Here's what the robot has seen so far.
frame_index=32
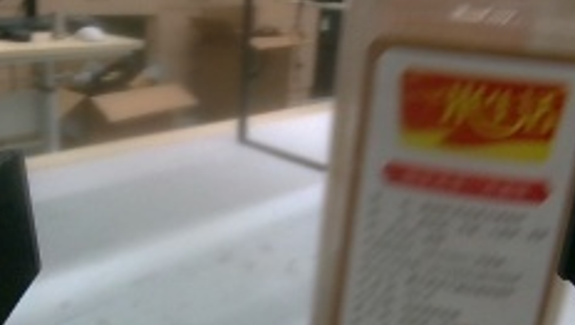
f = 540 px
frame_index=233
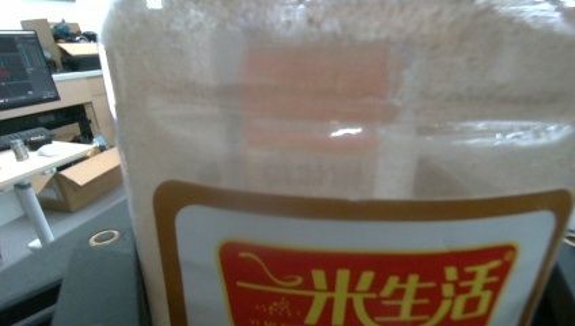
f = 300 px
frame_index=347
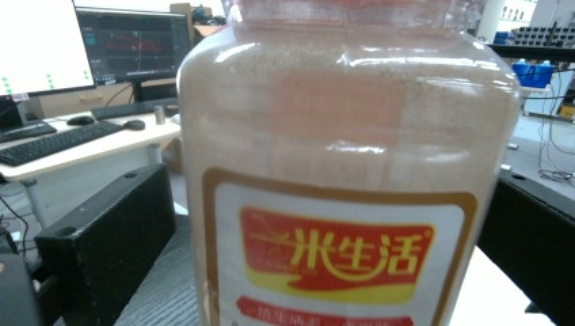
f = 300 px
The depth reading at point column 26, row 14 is 1073mm.
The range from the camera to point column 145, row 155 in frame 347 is 1691mm.
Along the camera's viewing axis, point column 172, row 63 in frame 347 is 1562mm out.
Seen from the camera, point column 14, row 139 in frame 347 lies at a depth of 1097mm.
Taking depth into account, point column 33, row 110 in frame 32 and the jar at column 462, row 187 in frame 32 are 1894mm apart.
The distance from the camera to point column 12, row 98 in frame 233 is 1291mm.
